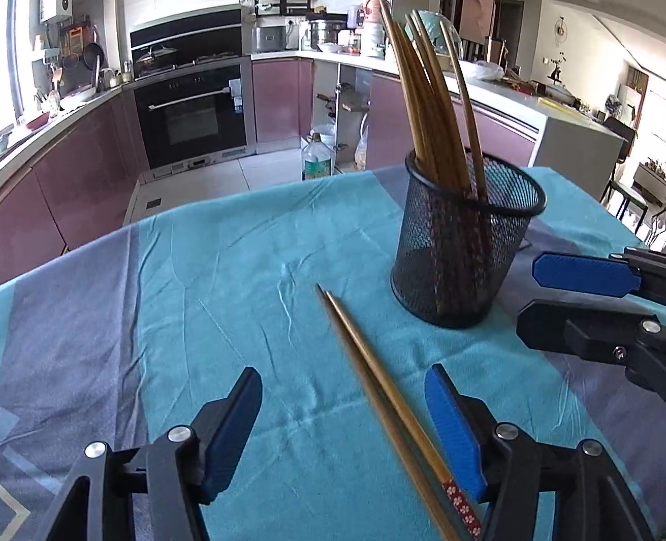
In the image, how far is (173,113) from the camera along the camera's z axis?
1.732m

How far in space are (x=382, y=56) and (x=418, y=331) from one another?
161.2cm

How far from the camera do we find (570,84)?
9.257 feet

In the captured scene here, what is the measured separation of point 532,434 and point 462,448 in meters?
0.123

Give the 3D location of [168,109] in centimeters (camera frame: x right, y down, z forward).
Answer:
(-111.1, -109.8, 169.7)

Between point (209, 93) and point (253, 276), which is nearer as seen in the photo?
point (253, 276)

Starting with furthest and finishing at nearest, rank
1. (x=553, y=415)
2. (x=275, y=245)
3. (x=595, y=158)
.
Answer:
(x=595, y=158), (x=275, y=245), (x=553, y=415)

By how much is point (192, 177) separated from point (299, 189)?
198.9 cm

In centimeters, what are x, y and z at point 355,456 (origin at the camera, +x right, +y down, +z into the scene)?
(1.1, 9.5, 13.9)

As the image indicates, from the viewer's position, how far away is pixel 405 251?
0.652 feet

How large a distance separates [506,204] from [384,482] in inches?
7.33

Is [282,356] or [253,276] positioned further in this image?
[253,276]

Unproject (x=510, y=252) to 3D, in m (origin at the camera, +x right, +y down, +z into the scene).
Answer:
(0.107, -0.013, 0.168)

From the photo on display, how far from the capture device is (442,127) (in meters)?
0.172

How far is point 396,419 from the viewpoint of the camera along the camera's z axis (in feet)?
0.506

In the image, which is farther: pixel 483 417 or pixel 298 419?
pixel 298 419

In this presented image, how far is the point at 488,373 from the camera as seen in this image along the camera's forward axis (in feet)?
0.568

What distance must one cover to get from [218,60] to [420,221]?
2.156 meters

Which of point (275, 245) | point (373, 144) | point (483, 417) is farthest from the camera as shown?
point (373, 144)

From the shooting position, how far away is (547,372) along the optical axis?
0.170m

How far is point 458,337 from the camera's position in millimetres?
195

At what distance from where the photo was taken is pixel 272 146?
2202mm

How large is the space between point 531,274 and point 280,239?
0.745ft
